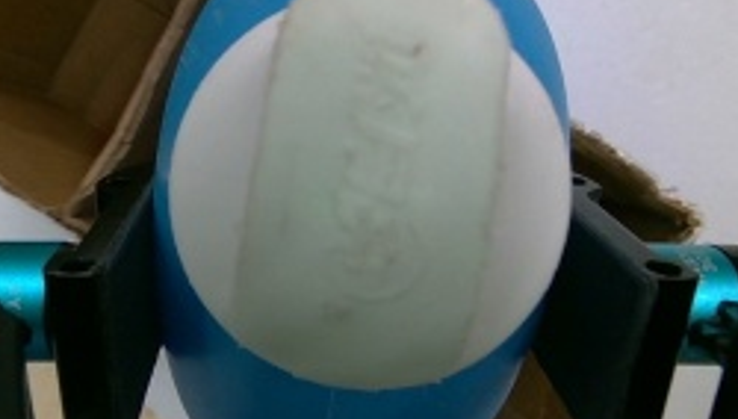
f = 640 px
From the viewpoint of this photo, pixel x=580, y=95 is 13 inches away.
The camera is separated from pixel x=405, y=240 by 3 inches.
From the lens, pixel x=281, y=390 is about 3 inches away.
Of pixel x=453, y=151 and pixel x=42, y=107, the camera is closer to pixel x=453, y=151.
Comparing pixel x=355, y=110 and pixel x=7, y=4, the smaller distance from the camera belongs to pixel x=355, y=110.
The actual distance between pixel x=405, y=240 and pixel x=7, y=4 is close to 10 inches.
